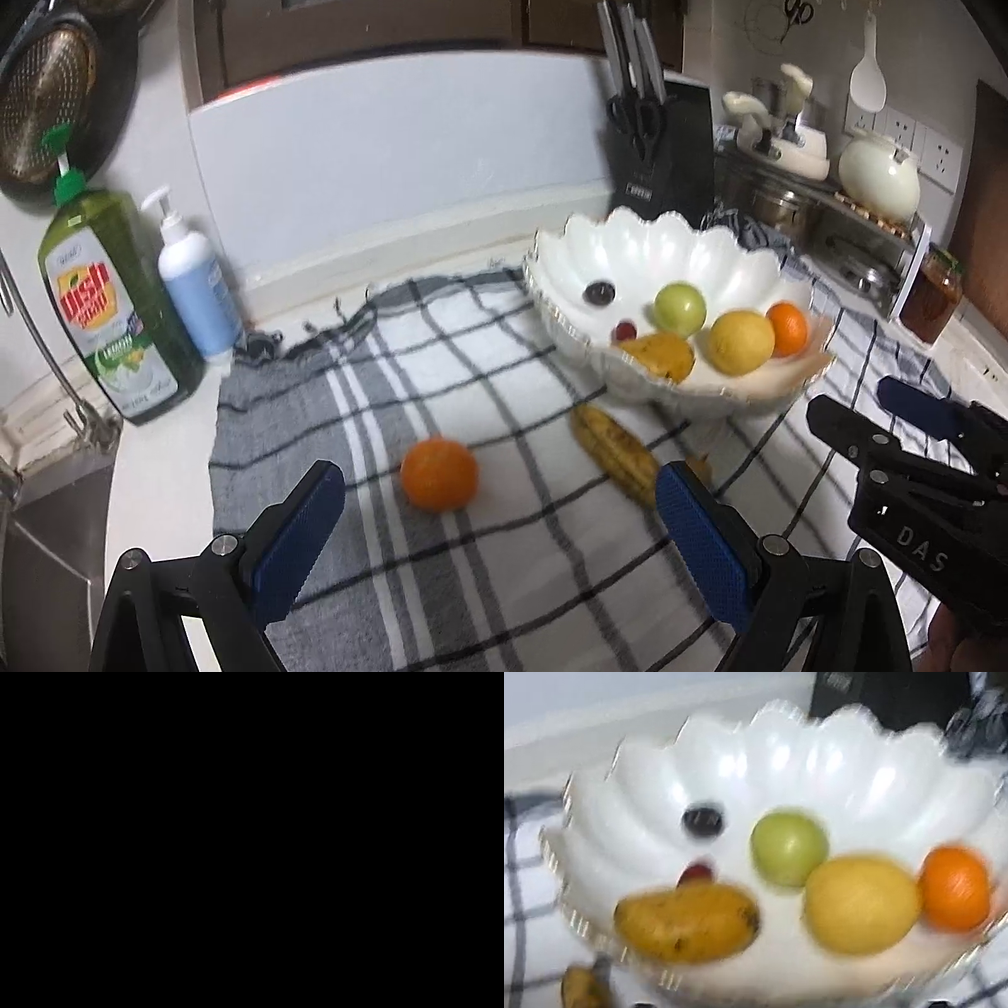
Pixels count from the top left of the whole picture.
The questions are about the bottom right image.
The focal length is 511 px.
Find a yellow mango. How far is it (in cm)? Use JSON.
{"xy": [688, 923], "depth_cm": 24.8}
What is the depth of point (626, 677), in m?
0.457
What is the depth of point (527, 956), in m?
0.283
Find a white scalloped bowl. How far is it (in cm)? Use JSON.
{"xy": [849, 771], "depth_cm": 38.6}
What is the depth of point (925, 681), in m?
0.457
